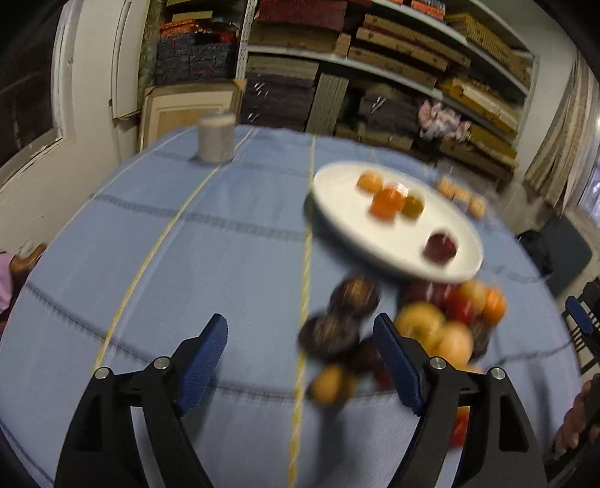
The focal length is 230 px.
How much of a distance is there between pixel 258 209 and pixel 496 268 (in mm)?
408

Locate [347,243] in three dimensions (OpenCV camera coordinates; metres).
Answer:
(0.048, -0.012, 0.234)

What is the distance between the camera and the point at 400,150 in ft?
3.989

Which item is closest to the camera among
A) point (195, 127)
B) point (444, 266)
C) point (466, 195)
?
point (444, 266)

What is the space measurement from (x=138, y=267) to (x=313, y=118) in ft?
4.250

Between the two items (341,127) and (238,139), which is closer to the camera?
(238,139)

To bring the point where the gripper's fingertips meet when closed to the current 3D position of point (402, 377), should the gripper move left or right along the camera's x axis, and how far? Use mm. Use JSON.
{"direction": "right", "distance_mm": 40}

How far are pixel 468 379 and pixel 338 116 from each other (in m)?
1.505

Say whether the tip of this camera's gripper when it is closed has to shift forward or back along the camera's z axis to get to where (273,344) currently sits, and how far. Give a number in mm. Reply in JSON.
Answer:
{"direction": "forward", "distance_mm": 37}

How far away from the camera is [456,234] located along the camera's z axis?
306 mm

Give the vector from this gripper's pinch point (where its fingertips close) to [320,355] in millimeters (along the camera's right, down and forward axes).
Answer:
(14, 36, 23)

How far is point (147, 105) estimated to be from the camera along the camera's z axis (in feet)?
3.047

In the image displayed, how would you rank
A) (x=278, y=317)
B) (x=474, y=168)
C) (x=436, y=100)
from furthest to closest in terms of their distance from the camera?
(x=474, y=168), (x=436, y=100), (x=278, y=317)

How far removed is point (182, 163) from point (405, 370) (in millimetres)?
420

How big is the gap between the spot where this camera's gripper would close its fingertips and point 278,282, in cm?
8.3

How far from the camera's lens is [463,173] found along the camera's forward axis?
42.9cm

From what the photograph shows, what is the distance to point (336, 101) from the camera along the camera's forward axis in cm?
109.7

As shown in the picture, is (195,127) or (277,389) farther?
(195,127)

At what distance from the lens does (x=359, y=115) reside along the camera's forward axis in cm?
113.9

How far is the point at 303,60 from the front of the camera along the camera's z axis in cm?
92.1

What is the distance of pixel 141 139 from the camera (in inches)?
40.88

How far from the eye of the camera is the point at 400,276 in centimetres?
22.0

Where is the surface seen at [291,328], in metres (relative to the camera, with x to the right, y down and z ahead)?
(-0.008, 0.059, 0.180)

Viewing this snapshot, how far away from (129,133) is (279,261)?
4.902ft

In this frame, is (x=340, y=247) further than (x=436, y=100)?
No

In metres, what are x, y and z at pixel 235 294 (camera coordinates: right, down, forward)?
(-0.057, 0.034, 0.193)

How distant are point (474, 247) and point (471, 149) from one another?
1297mm
